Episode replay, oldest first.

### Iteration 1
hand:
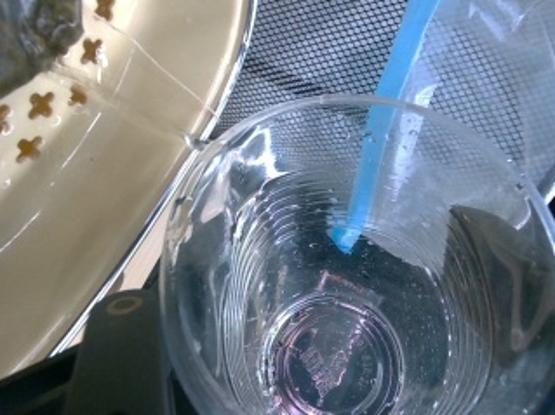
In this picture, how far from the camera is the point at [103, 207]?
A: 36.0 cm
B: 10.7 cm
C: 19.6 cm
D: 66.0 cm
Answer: B

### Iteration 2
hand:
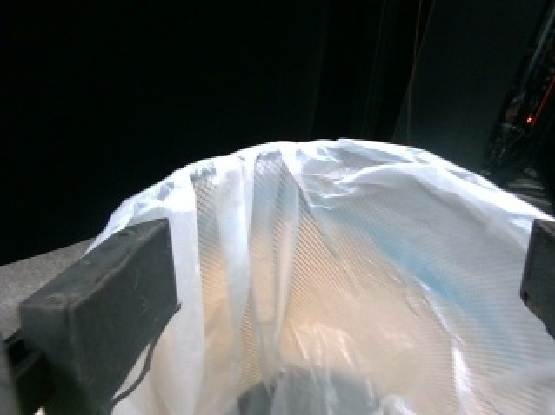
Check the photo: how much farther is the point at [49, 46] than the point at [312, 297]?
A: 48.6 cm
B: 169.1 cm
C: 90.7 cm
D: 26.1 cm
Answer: A
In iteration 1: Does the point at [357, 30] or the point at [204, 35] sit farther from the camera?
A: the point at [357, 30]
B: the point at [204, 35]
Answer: A
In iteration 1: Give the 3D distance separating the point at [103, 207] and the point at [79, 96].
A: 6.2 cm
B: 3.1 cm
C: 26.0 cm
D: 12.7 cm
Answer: B
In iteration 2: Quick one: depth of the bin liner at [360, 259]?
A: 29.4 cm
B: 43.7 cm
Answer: A
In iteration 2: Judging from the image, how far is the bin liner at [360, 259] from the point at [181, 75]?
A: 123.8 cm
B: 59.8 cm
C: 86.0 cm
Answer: C
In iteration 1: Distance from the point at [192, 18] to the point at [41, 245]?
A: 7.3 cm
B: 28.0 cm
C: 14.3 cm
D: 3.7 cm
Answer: A
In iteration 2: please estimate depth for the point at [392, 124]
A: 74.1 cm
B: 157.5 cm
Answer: B
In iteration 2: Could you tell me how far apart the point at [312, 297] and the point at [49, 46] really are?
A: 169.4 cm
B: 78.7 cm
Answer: B
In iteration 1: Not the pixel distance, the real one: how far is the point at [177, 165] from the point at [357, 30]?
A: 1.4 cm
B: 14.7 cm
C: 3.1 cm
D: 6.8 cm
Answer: B
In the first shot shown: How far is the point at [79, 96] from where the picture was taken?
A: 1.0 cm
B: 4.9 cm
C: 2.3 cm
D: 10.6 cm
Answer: D
